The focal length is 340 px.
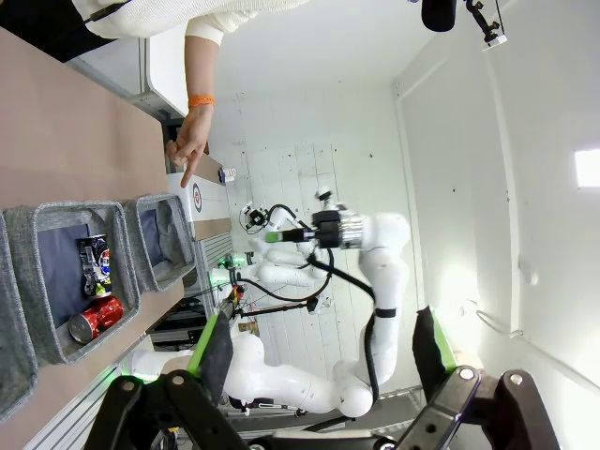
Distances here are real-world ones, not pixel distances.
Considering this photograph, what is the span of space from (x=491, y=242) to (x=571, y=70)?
4.464ft

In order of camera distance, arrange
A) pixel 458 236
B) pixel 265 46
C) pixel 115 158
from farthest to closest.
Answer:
pixel 458 236, pixel 265 46, pixel 115 158

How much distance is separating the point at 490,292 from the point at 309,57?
2.417 m

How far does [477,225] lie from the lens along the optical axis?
234.3cm

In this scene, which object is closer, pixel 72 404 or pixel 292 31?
pixel 72 404

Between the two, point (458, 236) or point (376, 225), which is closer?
point (376, 225)

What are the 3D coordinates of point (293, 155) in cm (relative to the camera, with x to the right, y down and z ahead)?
(-8.8, -78.5, 349.1)

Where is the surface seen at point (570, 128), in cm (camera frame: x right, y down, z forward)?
(132.4, -50.1, 124.9)

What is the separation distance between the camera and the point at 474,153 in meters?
2.211

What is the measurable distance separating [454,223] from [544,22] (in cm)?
186.8

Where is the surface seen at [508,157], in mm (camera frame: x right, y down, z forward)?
(1288, -458, 1821)

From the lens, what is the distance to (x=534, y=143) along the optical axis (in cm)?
155.6

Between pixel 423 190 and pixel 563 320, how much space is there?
2032mm

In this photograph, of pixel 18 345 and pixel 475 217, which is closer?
pixel 18 345

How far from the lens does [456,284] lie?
9.302 feet

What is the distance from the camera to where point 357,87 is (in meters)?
3.421

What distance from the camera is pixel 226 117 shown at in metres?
3.420

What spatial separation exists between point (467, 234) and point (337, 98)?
194.2 cm

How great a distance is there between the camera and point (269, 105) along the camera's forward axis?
342.1cm

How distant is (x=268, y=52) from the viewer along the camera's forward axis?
251.5cm

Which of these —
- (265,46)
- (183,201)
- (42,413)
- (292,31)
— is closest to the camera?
(42,413)

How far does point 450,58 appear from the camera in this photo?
220.5 centimetres

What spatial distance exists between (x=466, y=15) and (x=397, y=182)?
198.7 cm
